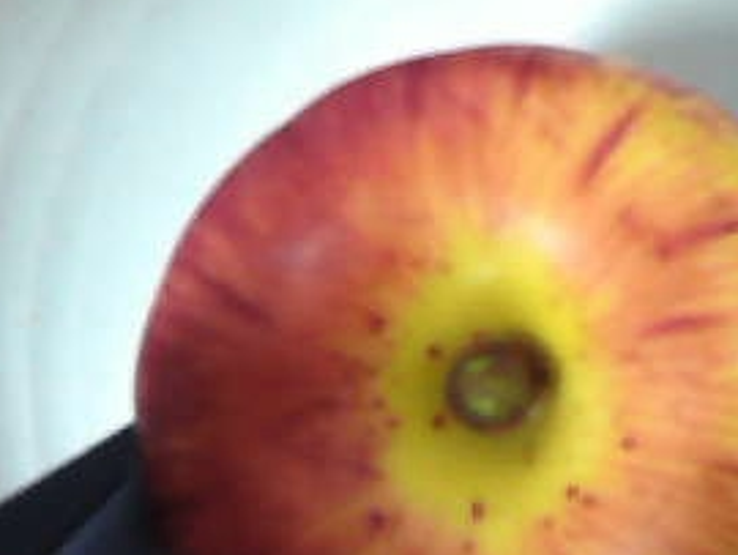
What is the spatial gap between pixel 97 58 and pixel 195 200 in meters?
0.026

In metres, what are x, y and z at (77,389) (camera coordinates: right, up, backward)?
(-0.042, -0.016, -0.192)

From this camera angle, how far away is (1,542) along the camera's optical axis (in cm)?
10.1

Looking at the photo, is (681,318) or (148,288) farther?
(148,288)

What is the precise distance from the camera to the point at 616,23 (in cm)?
16.9

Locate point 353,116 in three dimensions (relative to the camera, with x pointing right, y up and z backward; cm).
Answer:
(-0.1, 1.4, -10.6)

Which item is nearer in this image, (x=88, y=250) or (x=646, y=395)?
(x=646, y=395)

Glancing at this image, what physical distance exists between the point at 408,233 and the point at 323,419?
0.017 metres

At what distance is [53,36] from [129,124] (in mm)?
17

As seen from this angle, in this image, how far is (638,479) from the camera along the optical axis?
96mm

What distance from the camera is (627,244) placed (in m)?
0.098

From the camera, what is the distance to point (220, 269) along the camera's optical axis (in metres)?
0.107

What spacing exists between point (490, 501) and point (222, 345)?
0.026 metres

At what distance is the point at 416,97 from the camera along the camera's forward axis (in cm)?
10.5

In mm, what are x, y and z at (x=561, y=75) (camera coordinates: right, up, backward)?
(16, 17, -103)

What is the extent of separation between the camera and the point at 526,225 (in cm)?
10.0

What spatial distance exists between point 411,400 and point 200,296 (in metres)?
0.020

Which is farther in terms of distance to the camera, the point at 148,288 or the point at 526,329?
the point at 148,288

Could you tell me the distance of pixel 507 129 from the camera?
101 mm

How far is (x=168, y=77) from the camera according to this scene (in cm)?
19.1

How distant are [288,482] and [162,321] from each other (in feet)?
0.060
